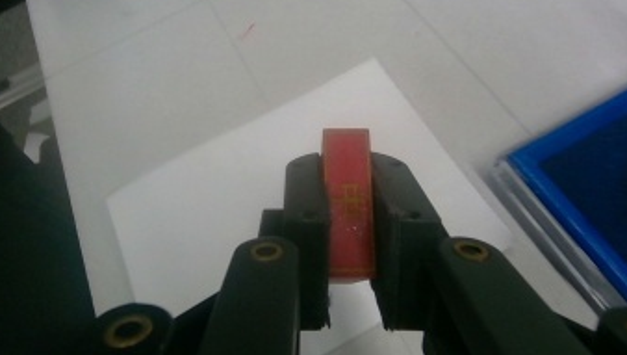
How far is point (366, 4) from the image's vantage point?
0.214 meters

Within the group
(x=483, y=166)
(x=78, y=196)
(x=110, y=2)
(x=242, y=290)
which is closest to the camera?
(x=242, y=290)

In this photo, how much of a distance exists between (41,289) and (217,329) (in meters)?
0.168

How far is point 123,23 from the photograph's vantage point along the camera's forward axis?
0.774ft

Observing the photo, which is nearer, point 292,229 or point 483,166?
point 292,229

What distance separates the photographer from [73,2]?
0.819ft

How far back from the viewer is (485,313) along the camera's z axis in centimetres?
5.6

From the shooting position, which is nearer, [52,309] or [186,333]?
[186,333]

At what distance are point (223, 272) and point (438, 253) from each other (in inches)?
4.59

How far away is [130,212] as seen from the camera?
0.607 feet

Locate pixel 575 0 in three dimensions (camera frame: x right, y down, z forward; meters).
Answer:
(0.129, -0.087, 0.196)

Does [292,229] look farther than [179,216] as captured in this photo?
No

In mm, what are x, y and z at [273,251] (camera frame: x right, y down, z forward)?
(-7, 13, 74)

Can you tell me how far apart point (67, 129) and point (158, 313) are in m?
0.191

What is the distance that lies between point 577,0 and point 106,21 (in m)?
0.259

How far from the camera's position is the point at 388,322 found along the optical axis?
0.263 ft

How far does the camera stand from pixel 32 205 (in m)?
0.201

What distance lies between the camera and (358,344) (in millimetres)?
150

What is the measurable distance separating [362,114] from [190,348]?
0.142 meters

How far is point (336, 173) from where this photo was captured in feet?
0.305

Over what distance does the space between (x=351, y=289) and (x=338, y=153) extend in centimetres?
8.0

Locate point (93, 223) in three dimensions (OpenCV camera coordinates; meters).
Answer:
(-0.103, 0.022, 0.187)

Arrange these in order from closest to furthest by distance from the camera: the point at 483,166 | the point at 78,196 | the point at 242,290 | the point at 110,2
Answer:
the point at 242,290, the point at 483,166, the point at 78,196, the point at 110,2
